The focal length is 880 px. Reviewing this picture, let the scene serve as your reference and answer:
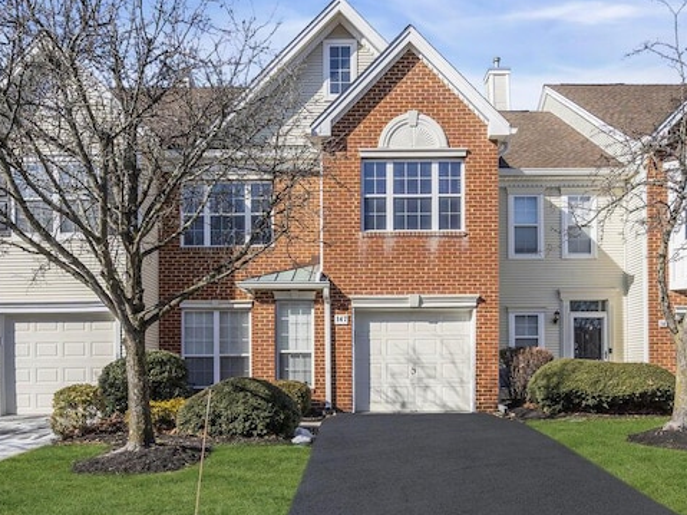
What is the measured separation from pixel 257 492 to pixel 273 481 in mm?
714

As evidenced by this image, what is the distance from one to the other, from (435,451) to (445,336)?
580cm

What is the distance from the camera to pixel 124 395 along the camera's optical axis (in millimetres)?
16483

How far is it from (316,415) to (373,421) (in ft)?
5.86

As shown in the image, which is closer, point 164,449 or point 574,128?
point 164,449

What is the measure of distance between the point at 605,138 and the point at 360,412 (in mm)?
9650

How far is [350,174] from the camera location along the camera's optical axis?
1877cm

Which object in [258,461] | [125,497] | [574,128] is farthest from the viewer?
[574,128]

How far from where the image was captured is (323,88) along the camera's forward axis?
2120cm

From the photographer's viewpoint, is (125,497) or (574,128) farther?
(574,128)

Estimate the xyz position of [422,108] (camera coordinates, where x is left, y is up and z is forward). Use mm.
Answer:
(-1698, 3210, 18903)

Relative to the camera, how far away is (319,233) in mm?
19215

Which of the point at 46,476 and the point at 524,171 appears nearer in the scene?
the point at 46,476

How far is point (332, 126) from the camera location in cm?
1881

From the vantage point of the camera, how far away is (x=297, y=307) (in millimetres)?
19391

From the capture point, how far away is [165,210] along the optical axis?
12.9 m

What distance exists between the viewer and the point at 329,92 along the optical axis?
2119 centimetres

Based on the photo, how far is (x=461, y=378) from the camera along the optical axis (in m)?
18.9

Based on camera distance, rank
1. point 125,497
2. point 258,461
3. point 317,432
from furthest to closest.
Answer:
point 317,432, point 258,461, point 125,497

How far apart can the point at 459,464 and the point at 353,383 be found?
22.1 feet

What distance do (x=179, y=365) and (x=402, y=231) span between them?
17.7 feet

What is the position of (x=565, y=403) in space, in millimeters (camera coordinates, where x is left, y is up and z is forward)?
(-4524, -2977, 17818)

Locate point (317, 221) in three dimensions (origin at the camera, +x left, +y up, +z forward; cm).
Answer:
(57, 79, 1947)
